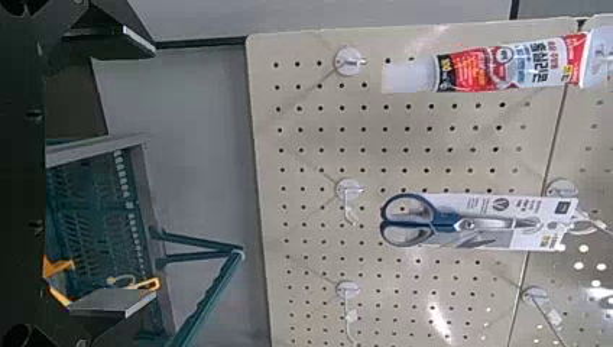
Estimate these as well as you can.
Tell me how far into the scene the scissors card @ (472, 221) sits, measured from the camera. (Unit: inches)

14.0 in

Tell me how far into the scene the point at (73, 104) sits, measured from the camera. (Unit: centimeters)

45.9 cm

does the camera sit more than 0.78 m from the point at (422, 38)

No

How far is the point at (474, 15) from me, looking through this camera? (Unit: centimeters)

39.3 cm

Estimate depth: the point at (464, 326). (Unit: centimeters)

50.7 cm

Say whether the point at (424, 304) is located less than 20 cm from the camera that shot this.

No

